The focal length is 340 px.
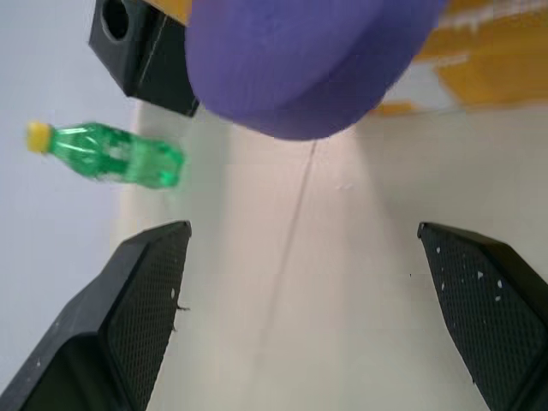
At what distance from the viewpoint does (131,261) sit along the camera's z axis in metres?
0.069

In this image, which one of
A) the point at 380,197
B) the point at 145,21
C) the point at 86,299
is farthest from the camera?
the point at 145,21

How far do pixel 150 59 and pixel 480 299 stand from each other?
33.3cm

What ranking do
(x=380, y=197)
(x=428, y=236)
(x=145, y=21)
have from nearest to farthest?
(x=428, y=236) → (x=380, y=197) → (x=145, y=21)

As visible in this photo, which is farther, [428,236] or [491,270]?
[428,236]

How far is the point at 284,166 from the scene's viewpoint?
0.908 ft

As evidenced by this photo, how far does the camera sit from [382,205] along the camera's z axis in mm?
216

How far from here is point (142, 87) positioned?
0.345 meters

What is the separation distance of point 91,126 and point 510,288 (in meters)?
0.336

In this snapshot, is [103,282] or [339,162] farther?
[339,162]

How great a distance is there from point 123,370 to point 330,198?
201mm

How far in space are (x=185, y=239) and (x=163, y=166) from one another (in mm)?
278

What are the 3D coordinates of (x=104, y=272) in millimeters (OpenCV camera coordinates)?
(-34, 13, 67)

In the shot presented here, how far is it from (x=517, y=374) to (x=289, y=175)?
21.9 centimetres

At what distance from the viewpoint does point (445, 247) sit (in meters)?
0.089

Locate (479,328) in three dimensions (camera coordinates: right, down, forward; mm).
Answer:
(46, 27, 75)

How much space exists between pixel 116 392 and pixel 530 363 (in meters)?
0.076

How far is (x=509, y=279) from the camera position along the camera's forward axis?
0.217ft

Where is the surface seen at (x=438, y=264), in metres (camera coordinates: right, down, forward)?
(0.046, 0.016, 0.093)

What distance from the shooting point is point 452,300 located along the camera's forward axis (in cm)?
8.6

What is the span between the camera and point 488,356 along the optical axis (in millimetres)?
72

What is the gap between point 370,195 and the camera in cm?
22.4

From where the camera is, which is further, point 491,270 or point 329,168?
point 329,168
